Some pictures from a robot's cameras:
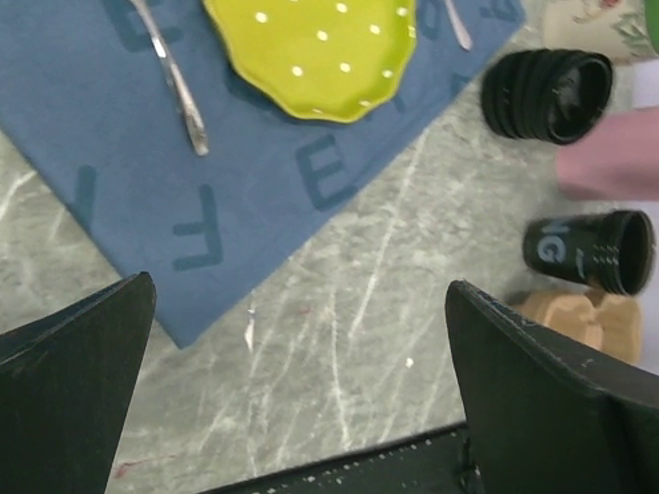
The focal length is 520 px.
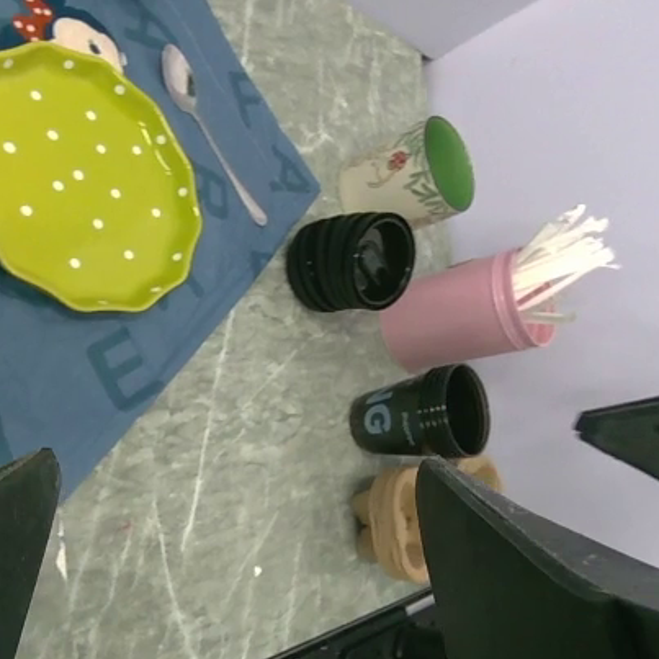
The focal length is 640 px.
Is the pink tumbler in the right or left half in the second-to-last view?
right
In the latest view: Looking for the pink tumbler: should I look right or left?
right
